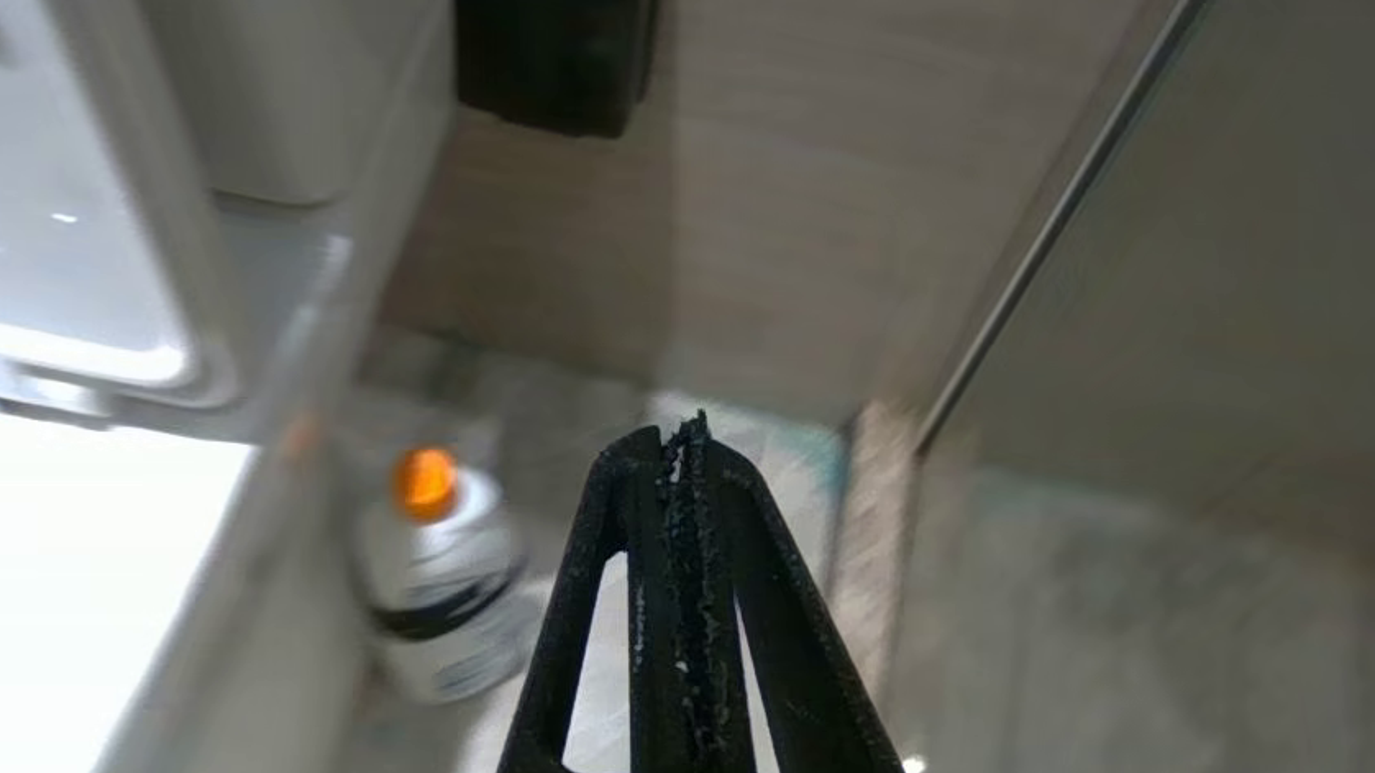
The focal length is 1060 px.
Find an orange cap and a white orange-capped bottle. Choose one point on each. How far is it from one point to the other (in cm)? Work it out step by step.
Orange cap: pixel (427, 463), depth ≈ 51.3 cm
White orange-capped bottle: pixel (442, 562), depth ≈ 54.0 cm
Difference in the image plane ≈ 4.9 cm
Depth difference = 54.0 - 51.3 = 2.7 cm
Total distance = √(difference in the image plane² + depth difference²) = √(4.9² + 2.7²) = 5.6 cm
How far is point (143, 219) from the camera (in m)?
0.262
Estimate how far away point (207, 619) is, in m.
0.342
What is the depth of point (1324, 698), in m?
0.725
